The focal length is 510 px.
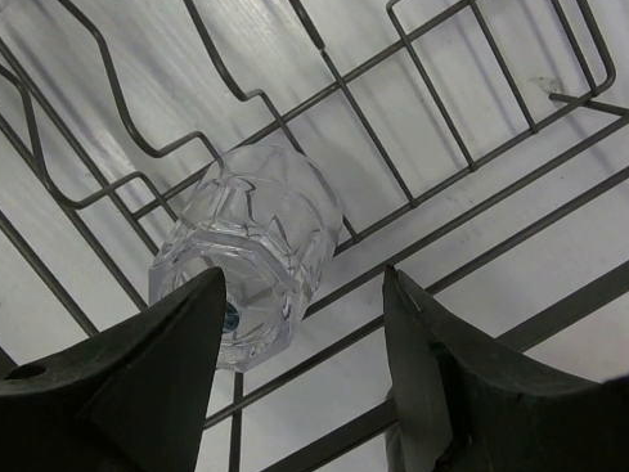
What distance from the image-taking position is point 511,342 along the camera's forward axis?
0.475 ft

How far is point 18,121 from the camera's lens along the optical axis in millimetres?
223

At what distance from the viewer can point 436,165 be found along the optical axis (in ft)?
0.79

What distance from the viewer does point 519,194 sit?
24.8cm

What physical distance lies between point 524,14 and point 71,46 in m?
0.20

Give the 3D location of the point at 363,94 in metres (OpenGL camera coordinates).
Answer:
(0.022, 0.065, -0.229)

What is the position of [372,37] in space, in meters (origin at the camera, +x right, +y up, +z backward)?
(0.026, 0.088, -0.221)

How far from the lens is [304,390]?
0.899 feet

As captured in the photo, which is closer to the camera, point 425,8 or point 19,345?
point 425,8

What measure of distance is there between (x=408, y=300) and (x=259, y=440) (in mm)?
203

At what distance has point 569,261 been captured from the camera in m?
0.26

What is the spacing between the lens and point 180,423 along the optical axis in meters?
0.10

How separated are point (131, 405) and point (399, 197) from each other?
0.18 metres

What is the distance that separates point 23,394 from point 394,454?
254mm

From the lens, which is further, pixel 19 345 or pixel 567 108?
pixel 19 345

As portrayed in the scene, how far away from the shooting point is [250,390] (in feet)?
0.89

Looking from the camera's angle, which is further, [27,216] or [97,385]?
[27,216]

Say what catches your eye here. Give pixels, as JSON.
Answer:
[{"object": "clear glass tumbler", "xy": [248, 248]}]
